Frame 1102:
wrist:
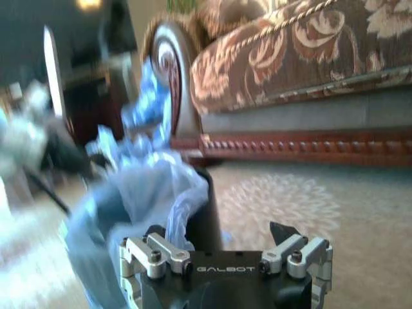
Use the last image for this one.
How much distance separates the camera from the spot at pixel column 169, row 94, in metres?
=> 1.313
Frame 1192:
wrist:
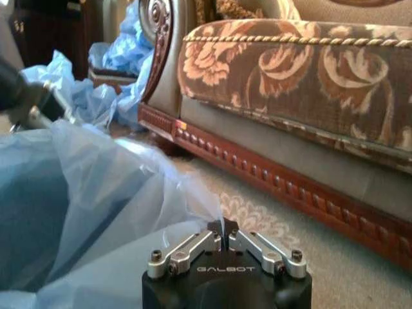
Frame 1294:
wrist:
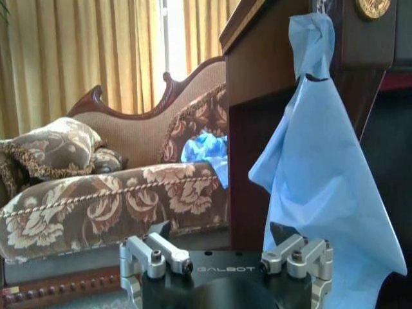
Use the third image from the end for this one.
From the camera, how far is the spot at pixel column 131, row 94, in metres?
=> 2.308
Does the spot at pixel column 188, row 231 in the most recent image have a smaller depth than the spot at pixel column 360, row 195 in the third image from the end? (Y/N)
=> N
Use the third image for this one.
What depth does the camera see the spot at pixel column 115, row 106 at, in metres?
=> 2.231
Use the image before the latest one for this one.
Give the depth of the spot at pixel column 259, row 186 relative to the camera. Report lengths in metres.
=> 0.701
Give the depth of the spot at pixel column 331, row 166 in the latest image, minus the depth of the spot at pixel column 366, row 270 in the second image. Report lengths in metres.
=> -0.330
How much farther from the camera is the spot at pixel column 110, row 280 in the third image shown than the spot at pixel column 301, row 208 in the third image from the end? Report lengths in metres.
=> 0.253
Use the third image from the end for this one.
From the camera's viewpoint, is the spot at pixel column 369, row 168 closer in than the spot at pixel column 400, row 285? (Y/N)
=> N
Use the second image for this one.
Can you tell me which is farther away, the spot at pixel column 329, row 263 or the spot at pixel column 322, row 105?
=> spot at pixel column 329, row 263
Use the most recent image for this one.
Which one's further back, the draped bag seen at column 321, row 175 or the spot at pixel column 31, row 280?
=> spot at pixel column 31, row 280
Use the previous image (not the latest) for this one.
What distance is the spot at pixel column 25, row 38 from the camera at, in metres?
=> 1.593
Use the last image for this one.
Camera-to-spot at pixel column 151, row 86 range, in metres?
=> 2.279
